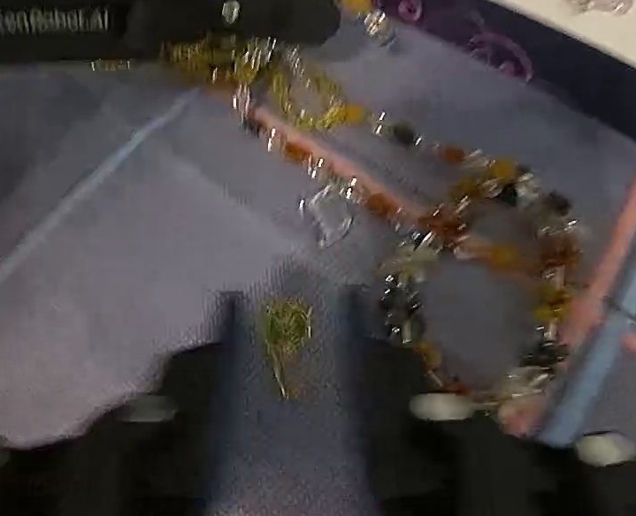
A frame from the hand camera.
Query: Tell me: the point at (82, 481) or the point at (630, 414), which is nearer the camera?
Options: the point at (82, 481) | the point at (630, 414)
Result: the point at (82, 481)
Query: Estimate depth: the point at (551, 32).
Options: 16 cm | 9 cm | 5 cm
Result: 16 cm
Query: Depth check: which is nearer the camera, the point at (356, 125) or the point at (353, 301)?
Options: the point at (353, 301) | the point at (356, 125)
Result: the point at (353, 301)
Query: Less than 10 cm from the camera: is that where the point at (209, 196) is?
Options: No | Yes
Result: No
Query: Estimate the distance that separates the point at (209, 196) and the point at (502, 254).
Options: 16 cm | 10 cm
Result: 10 cm
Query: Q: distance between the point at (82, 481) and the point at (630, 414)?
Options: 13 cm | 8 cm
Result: 13 cm
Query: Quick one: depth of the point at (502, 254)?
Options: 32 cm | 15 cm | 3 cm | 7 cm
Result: 15 cm
